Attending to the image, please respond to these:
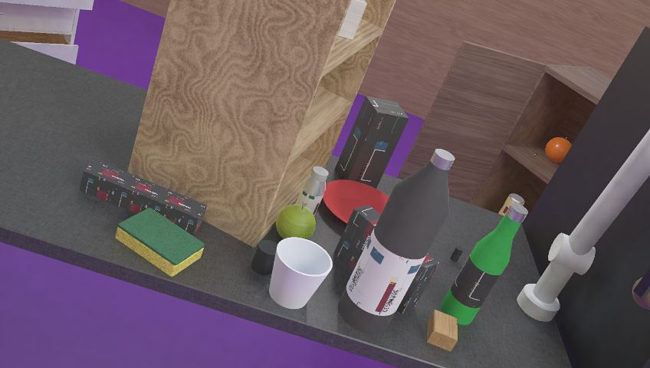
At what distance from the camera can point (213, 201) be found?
1.146 metres

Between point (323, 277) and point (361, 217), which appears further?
point (361, 217)

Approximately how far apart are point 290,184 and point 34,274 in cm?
119.4

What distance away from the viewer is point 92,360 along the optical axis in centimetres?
195.2

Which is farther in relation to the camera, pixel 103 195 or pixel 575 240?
pixel 575 240

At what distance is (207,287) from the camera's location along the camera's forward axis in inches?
40.64

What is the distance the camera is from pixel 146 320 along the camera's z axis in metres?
2.148

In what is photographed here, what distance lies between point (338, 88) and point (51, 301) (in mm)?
1237

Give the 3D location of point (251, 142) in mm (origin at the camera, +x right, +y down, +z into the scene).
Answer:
(-116, -66, 1078)

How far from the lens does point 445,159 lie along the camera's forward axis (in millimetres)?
950

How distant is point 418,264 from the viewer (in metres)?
1.018

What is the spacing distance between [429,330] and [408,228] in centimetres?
23.1

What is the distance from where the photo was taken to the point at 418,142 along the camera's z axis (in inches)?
81.12

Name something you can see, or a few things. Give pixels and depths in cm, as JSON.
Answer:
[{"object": "sponge", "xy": [159, 241], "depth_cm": 103.6}, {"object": "bottle", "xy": [398, 246], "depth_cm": 99.2}, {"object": "box", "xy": [141, 195], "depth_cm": 110.1}]

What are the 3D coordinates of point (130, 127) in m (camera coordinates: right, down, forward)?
(-0.377, -0.109, 1.334)

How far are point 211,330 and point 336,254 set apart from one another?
1.120 m

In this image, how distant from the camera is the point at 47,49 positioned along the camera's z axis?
2.736 metres

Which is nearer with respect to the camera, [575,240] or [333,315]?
[333,315]
